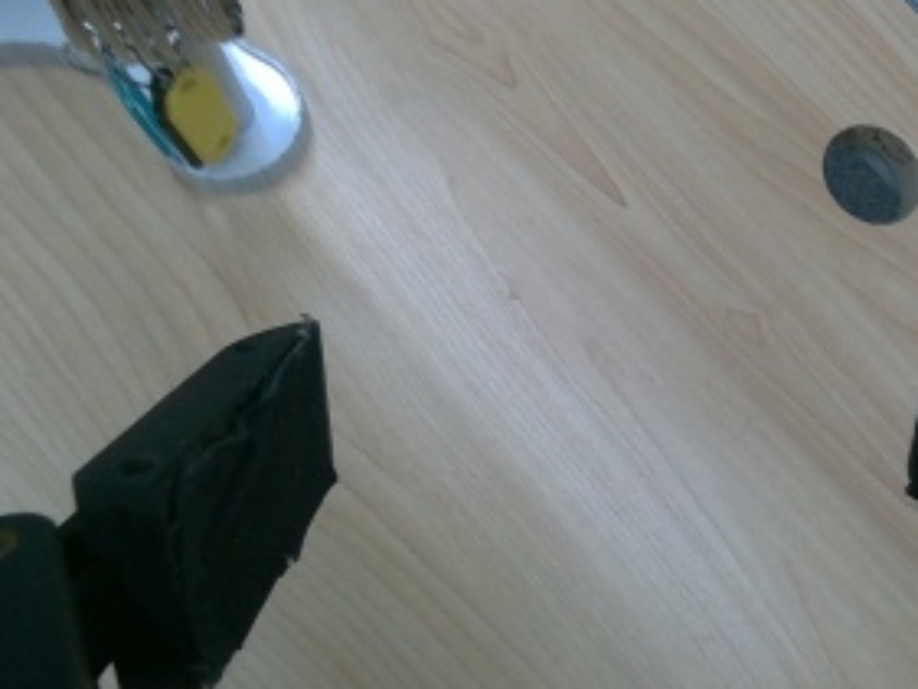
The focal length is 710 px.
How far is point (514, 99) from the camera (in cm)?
31.1
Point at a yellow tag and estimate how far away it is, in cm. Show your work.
Location: (194, 106)
Opposite edges: (170, 130), (226, 102)
Apparent size = √((226 − 170)² + (130 − 102)²) = 63 px
Physical size ≈ 2.1 cm
Distance = focal length × physical size / apparent size = 710 × 2.1 / 63 = 23.7 cm
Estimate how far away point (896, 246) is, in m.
0.322
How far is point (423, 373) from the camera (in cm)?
27.8
